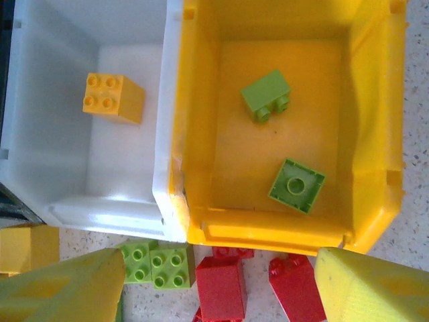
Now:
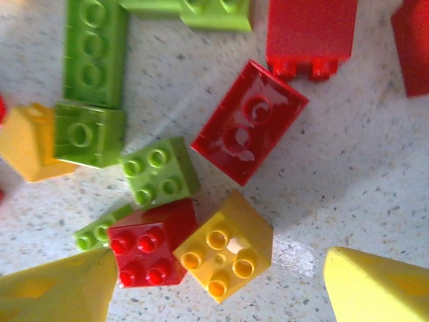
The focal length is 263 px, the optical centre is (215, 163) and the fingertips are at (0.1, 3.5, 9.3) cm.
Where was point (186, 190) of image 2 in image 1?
out of view
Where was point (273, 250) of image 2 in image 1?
out of view
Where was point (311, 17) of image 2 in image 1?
[219, 299]
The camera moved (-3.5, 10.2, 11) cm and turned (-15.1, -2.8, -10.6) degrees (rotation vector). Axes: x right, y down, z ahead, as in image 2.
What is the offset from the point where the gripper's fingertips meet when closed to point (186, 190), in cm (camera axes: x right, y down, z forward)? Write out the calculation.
Same point in image 1: out of view, so can't triangulate
Estimated depth ~ 13.3 cm
Right of the camera = (x - centre x) * depth / focal length = (186 - 215) * 13.3 / 263 = -1.5 cm
Down from the camera = (y - centre y) * depth / focal length = (190 - 163) * 13.3 / 263 = 1.4 cm
Offset = (right, down, depth) - fingertips = (-1.5, 1.4, 13.3) - (0.1, 3.5, 9.3) = (-1.6, -2.1, 4.0) cm
Would the fingertips close on that exact spot? no
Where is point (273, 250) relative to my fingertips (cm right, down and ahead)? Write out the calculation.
Same point in image 1: out of view, so can't triangulate
Estimated depth ~ 14.7 cm
Right of the camera = (x - centre x) * depth / focal length = (273 - 215) * 14.7 / 263 = 3.2 cm
Down from the camera = (y - centre y) * depth / focal length = (250 - 163) * 14.7 / 263 = 4.9 cm
Offset = (right, down, depth) - fingertips = (3.2, 4.9, 14.7) - (0.1, 3.5, 9.3) = (3.1, 1.4, 5.4) cm
Would the fingertips close on that exact spot? no
